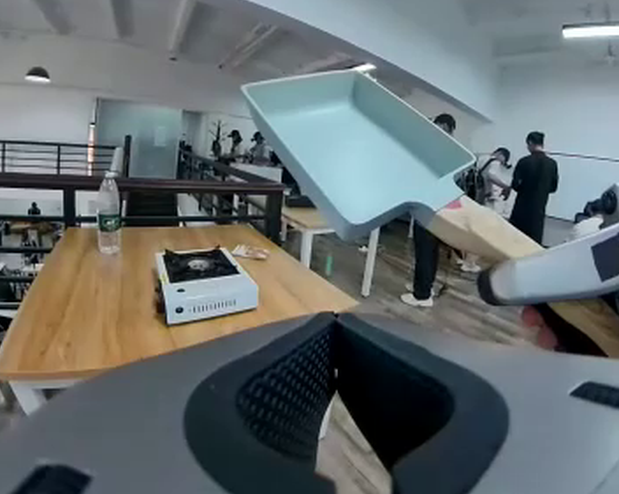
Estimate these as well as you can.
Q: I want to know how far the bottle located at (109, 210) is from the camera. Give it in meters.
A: 0.910
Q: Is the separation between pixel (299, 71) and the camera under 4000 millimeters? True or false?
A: false
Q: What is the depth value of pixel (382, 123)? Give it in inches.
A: 11.2
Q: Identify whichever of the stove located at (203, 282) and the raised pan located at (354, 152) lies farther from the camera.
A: stove
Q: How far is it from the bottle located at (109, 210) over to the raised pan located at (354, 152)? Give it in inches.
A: 41.3
